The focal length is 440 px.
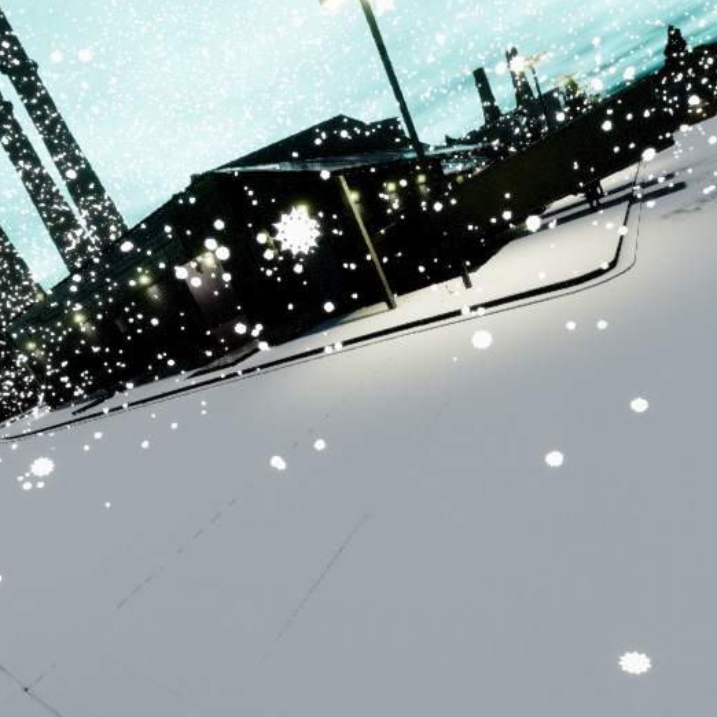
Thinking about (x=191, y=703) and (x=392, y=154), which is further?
(x=392, y=154)

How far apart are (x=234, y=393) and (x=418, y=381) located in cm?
888

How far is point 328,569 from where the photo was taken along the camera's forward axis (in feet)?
15.9

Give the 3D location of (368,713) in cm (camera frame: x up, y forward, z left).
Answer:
(-252, 321, -9)

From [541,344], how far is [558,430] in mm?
3200

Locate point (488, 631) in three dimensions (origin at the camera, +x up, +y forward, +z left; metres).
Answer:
(-2.07, 3.35, -1.00)

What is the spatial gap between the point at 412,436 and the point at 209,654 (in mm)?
3757

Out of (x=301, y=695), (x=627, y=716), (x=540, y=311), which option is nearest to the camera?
(x=627, y=716)

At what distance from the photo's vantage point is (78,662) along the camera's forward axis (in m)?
5.30

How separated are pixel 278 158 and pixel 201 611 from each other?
21.5m

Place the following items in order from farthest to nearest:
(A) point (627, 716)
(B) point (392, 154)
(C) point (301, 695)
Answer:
(B) point (392, 154), (C) point (301, 695), (A) point (627, 716)

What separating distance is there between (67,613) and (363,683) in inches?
202

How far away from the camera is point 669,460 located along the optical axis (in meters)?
4.08

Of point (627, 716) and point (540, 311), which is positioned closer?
point (627, 716)

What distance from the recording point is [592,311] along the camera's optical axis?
339 inches

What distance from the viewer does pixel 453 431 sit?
6.46 metres

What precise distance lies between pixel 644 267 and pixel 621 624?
30.5 feet

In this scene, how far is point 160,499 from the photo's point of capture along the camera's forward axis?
9.11 m

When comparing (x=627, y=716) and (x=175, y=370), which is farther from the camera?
(x=175, y=370)

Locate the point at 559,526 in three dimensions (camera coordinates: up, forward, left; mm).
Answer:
(-1533, 3950, -1849)

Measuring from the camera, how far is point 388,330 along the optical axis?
14061 mm

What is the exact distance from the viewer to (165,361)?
88.8 feet

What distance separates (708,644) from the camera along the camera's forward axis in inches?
103
